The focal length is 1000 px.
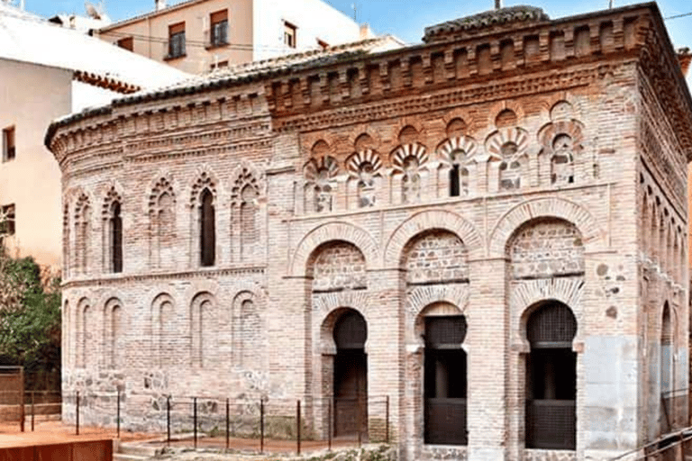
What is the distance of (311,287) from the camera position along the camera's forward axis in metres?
19.4

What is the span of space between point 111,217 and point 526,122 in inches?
399

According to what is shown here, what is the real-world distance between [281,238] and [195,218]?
7.84 ft

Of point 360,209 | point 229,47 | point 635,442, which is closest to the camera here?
point 635,442

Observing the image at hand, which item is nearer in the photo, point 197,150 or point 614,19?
point 614,19

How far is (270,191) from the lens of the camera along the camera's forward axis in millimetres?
19797

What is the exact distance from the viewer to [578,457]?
16344mm

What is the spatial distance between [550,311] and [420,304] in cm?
240

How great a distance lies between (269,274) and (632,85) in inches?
306

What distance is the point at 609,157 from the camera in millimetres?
16375

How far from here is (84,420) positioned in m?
22.4

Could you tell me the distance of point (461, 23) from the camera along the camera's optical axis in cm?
1869

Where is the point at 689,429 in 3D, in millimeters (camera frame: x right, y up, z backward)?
(6612, -3822, -19219)

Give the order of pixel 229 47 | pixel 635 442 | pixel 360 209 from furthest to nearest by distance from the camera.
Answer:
pixel 229 47
pixel 360 209
pixel 635 442

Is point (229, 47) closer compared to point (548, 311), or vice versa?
point (548, 311)

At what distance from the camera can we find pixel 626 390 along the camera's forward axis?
15.9 meters

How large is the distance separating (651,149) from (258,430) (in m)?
9.08

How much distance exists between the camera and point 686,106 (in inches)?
800

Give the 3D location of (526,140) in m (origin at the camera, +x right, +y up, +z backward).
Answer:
(3.11, 1.54, -17.20)

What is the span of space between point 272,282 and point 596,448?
7044 millimetres

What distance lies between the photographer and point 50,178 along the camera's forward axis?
3022 cm

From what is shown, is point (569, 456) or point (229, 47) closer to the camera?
point (569, 456)

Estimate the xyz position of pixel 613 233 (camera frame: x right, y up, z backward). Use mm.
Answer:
(4329, -51, -16188)
